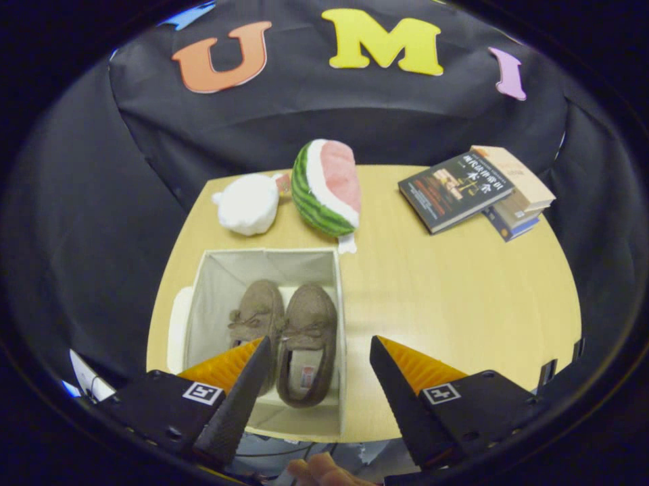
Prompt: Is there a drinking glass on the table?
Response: No, there is no drinking glass on the table.

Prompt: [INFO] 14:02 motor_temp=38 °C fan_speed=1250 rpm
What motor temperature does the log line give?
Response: 38 °C

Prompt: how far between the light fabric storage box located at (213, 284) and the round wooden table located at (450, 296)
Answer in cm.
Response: 41.9 centimetres.

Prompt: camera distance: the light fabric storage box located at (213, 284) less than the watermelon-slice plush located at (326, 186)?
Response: Yes.

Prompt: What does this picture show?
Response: A gripper is held over a light wooden table with a pair of brown shoes in a pale box, a watermelon plush, a white soft-looking object and a stack of books, with large colourful letters on dark cloth behind.

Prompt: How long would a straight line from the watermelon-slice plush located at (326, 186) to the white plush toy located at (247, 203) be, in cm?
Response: 16.8 centimetres.

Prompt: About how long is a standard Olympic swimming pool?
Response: A standard Olympic swimming pool is 50 metres long.

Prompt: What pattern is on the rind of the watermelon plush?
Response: The rind has dark and light green stripes.

